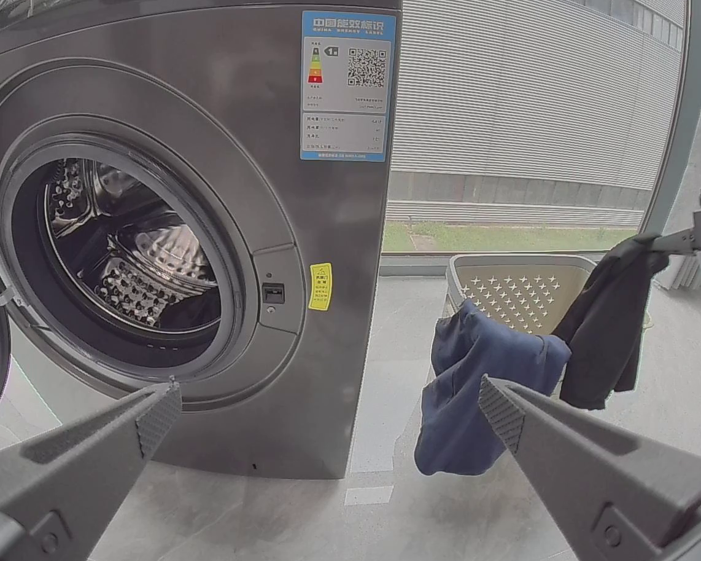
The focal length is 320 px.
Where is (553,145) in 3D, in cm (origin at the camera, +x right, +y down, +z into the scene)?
(78.0, -47.4, 102.1)

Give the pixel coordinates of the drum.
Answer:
(129, 251)

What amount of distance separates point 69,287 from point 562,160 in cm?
149.7

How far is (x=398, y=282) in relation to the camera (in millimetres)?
1141

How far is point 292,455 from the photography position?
498mm

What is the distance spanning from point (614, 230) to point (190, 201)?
5.851 feet

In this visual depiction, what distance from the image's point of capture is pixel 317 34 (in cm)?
17.6

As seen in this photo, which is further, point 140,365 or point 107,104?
point 140,365

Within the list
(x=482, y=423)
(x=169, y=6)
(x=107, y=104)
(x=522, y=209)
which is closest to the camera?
(x=169, y=6)

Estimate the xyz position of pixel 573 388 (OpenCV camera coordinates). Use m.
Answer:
(0.358, 0.184, 0.455)

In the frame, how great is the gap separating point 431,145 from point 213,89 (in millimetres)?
929

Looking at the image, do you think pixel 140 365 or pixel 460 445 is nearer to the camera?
pixel 140 365

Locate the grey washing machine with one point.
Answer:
[228,161]

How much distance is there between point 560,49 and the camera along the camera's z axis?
32.01 inches

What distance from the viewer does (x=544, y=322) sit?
29.06 inches

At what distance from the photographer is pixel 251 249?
0.927 feet

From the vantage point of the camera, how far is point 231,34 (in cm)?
16.9

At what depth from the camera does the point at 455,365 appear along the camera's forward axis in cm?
49.2

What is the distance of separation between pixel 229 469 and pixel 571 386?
0.601 m
